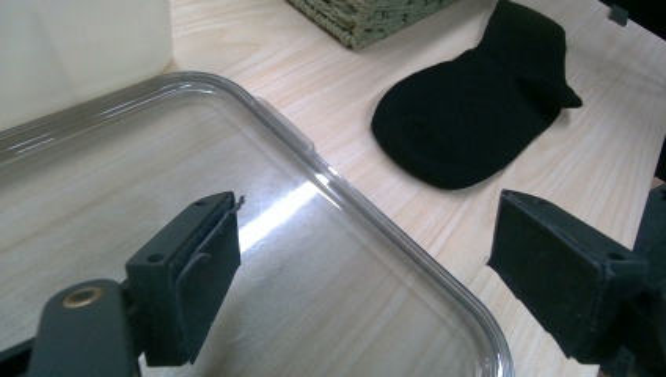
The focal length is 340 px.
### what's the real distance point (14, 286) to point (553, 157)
275 millimetres

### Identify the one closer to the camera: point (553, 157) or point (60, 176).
point (60, 176)

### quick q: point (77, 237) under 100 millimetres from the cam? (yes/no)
no

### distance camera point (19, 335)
102 millimetres

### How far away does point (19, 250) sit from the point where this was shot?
116 millimetres

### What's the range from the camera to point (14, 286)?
110 millimetres

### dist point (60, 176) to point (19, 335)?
59 millimetres

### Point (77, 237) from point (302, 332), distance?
88 millimetres

